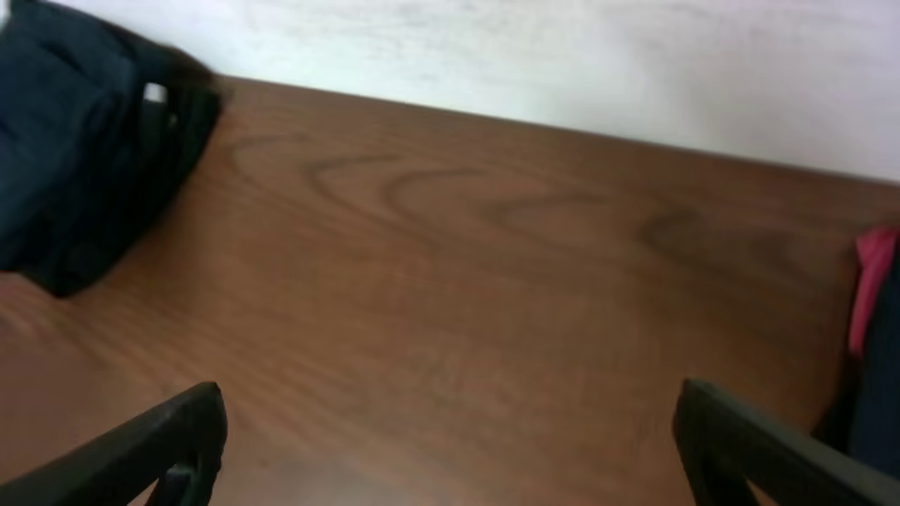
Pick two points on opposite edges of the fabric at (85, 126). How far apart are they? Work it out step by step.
Physical size ≈ 27.9 cm
Opposite edges: (25, 272), (125, 32)
Size in pixels = √((125 − 25)² + (272 − 32)²) = 260 px
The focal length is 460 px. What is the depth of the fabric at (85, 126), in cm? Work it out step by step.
Distance = focal length × physical size ÷ size in pixels = 460 × 27.9 ÷ 260 = 49.4 cm
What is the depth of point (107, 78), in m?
0.479
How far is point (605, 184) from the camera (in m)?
0.413
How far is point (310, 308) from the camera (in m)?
0.417
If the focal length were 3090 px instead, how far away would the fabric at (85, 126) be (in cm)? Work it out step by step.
Distance = focal length × physical size ÷ size in pixels = 3090 × 27.9 ÷ 260 = 331.6 cm
